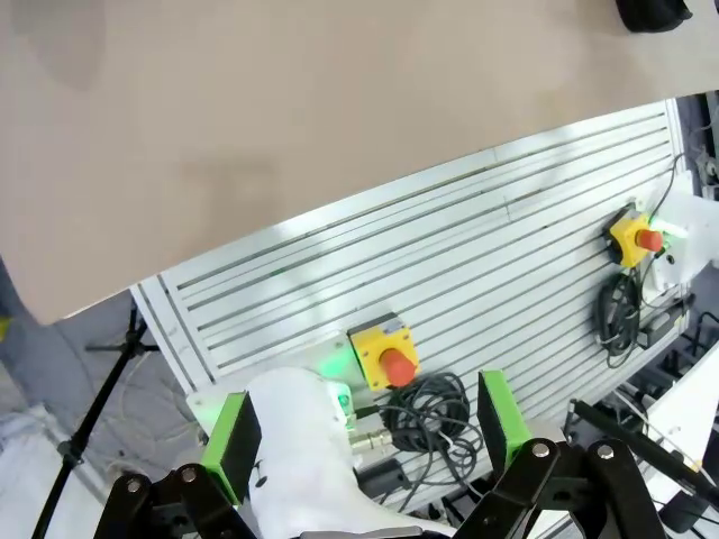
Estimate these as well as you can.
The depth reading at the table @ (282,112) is 334 mm.
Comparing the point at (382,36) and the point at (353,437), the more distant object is the point at (353,437).
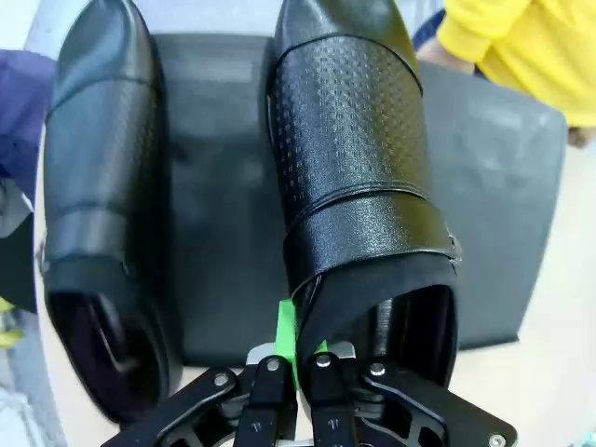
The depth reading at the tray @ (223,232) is 232 mm.
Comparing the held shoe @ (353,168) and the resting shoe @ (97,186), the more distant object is the resting shoe.
